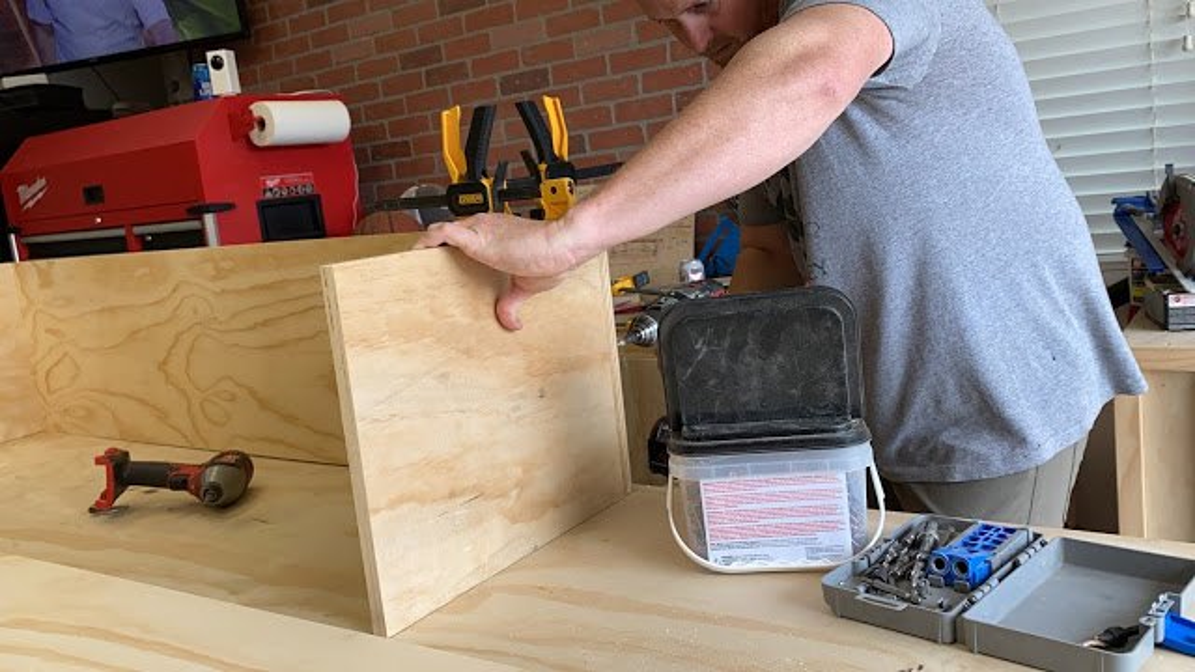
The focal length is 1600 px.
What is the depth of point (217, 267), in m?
2.263
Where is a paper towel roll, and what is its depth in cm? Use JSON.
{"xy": [297, 122], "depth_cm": 393.1}
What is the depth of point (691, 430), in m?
1.551
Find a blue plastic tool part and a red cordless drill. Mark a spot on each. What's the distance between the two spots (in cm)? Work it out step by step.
Blue plastic tool part: pixel (975, 555), depth ≈ 145.6 cm
Red cordless drill: pixel (176, 478), depth ≈ 211.2 cm
Gap in the image plane ≈ 90.3 cm
Depth gap = 211.2 − 145.6 = 65.6 cm
Distance = √(gap in the image plane² + depth gap²) = √(90.3² + 65.6²) = 111.6 cm
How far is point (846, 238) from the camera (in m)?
1.811
